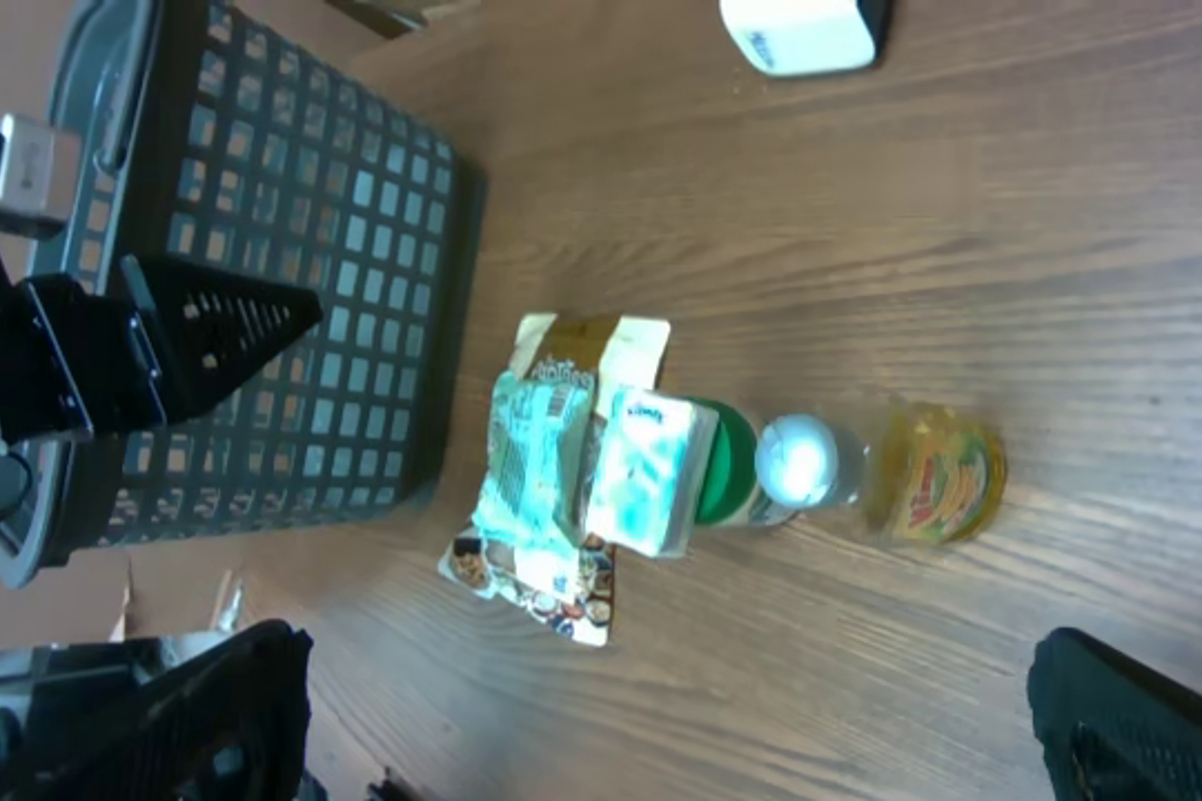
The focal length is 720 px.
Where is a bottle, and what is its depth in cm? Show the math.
Position in the image: (895, 459)
Opposite edges: (863, 537), (897, 397)
Size in the image = sqrt((897 - 863)^2 + (537 - 397)^2) = 144 px
Physical size ≈ 5.4 cm
Depth = focal length * physical size / size in the image = 720 * 5.4 / 144 = 27.0 cm
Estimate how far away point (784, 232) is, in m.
0.451
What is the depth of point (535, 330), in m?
0.574
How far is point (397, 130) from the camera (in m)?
0.584
